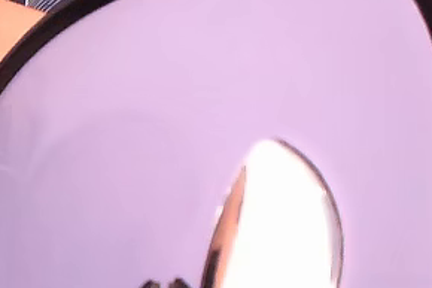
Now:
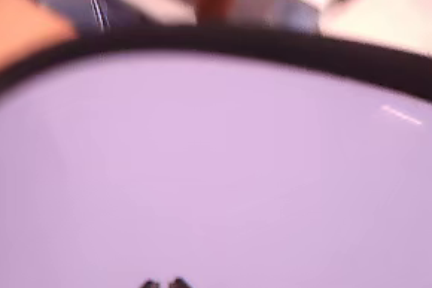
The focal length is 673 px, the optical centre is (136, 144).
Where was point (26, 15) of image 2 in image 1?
[17, 13]
